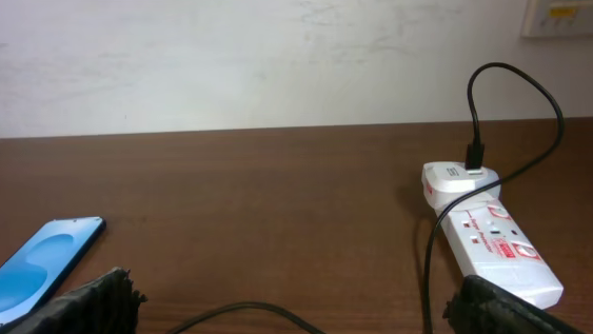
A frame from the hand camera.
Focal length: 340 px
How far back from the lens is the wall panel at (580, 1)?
Around 0.497 meters.
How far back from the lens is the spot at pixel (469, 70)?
Around 0.566 meters.
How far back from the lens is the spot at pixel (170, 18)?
Around 0.545 meters.
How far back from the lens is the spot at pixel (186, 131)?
Around 0.646 meters.
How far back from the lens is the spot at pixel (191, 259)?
Around 0.347 meters.
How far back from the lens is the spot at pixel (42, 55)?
Around 0.584 meters.
